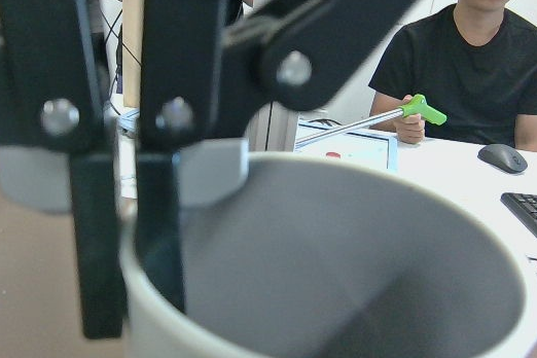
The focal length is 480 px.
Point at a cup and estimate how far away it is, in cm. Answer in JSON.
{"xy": [334, 272], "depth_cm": 15.2}
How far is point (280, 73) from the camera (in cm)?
8.4
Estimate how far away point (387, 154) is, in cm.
99.7
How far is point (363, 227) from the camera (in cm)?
14.6
